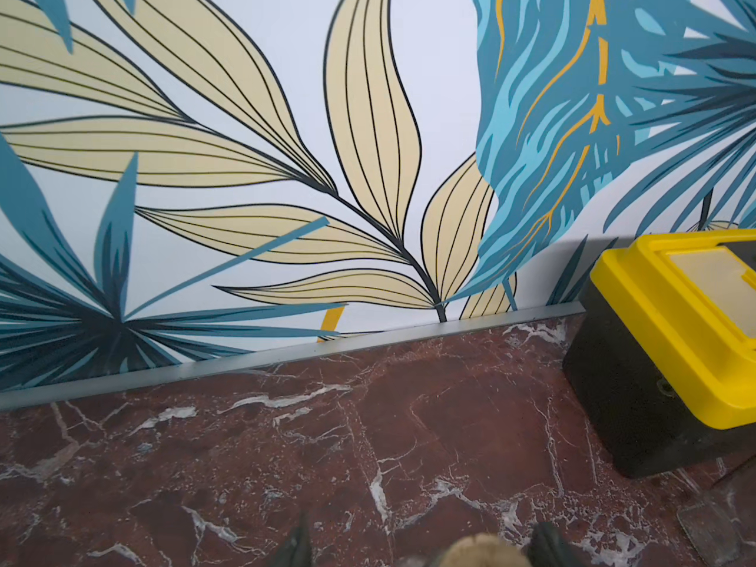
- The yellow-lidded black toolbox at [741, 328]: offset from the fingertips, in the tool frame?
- right: 24.3 centimetres, down: 5.6 centimetres, forward: 19.9 centimetres
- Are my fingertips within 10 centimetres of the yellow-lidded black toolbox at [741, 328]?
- no
